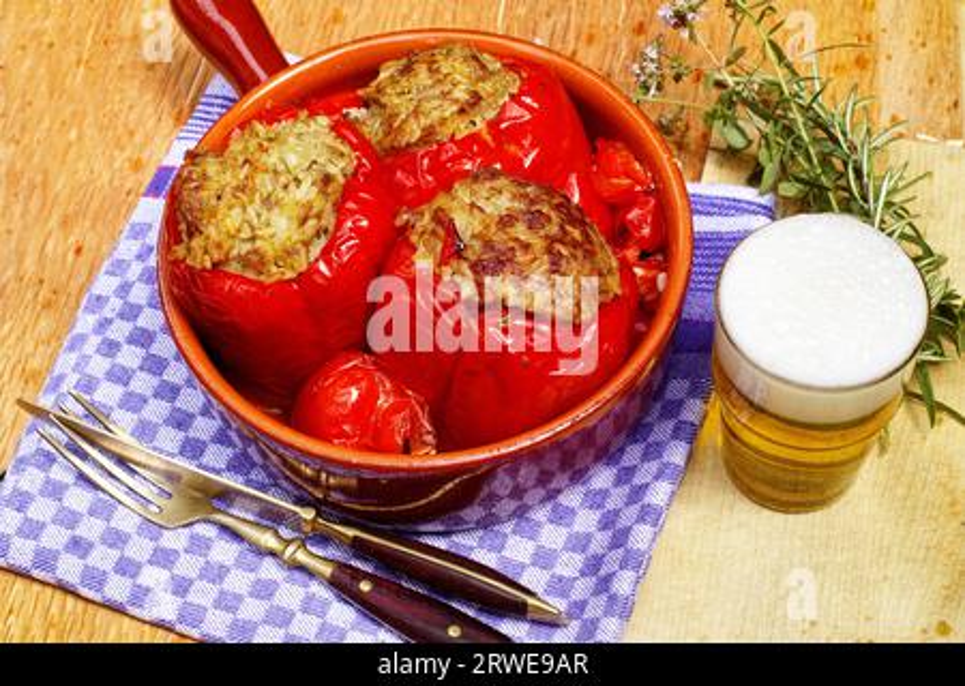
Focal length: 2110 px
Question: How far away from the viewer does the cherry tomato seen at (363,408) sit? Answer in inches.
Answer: 28.2 inches

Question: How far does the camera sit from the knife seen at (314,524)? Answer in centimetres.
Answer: 74.1 centimetres

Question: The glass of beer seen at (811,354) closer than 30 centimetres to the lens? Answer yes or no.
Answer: no

